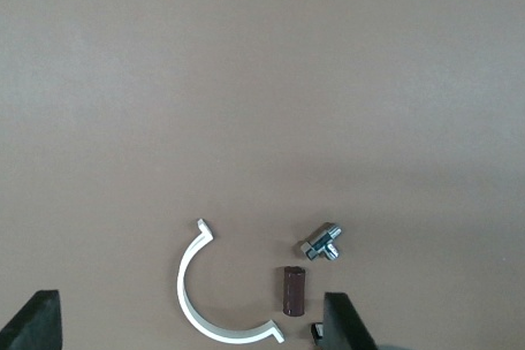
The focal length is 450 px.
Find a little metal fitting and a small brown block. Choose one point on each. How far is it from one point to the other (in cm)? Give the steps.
Little metal fitting: pixel (320, 243), depth ≈ 59.9 cm
Small brown block: pixel (294, 290), depth ≈ 59.6 cm
Difference across the image ≈ 7.2 cm
Depth difference = 59.9 - 59.6 = 0.3 cm
Total distance = √(difference across the image² + depth difference²) = √(7.2² + 0.3²) = 7.2 cm
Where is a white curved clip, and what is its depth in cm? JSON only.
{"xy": [196, 317], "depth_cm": 60.6}
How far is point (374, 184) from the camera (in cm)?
61.4
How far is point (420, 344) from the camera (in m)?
0.633
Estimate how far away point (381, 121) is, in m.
0.608
